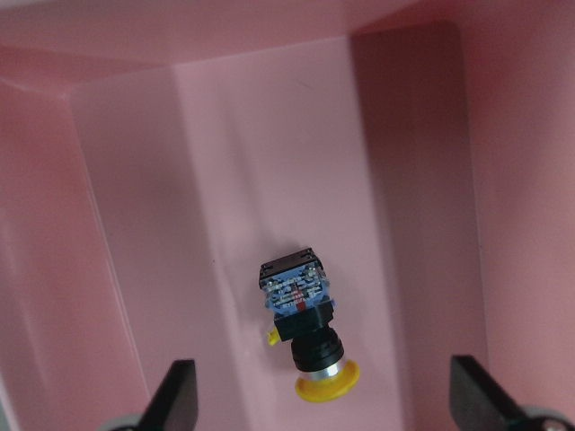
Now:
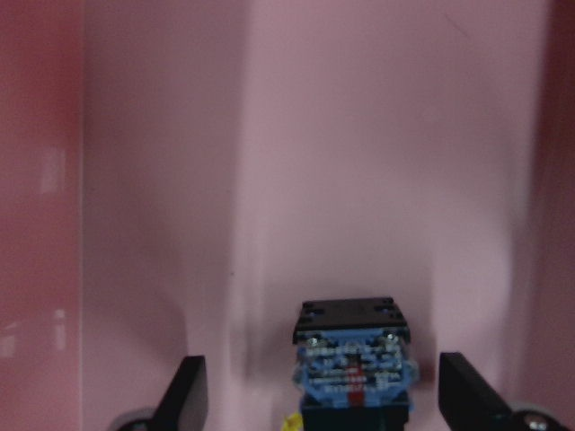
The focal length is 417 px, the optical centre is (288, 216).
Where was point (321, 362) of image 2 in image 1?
[277, 293]
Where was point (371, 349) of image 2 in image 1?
[301, 278]
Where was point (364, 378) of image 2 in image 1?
[302, 294]
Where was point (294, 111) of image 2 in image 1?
[224, 156]
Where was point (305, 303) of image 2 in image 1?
[262, 266]
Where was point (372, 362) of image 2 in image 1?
[303, 284]
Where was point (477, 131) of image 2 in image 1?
[332, 141]
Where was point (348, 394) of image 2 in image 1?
[296, 305]
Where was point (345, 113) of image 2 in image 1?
[255, 150]
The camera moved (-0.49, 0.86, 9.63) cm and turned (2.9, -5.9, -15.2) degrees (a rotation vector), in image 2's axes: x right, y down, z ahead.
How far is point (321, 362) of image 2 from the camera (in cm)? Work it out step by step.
In image 1: (277, 293)
Lens distortion: small
Corrected for the turn = (277, 293) rotated by (-2.9, 5.9, 15.2) degrees = (297, 315)
Parallax in y = 315 - 362 = -47 px
Pixels from centre = 315 - 216 = 99 px
Depth = (focal length * move down - pixels from centre * move ahead) / parallax = (417 * 0.86 - 99 * 9.63) / (-47) = (358.62 - 953.37) / (-47) = -594.75 / (-47) = 12.7 cm
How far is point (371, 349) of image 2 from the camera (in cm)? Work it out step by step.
In image 1: (301, 278)
Lens distortion: small
Corrected for the turn = (301, 278) rotated by (-2.9, 5.9, 15.2) degrees = (324, 307)
Parallax in x = 324 - 371 = -47 px
Pixels from centre = 324 - 288 = 36 px
Depth = (focal length * move right - pixels from centre * move ahead) / parallax = (417 * (-0.49) - 36 * 9.63) / (-47) = (-204.33 - 346.68) / (-47) = -551.01 / (-47) = 11.7 cm
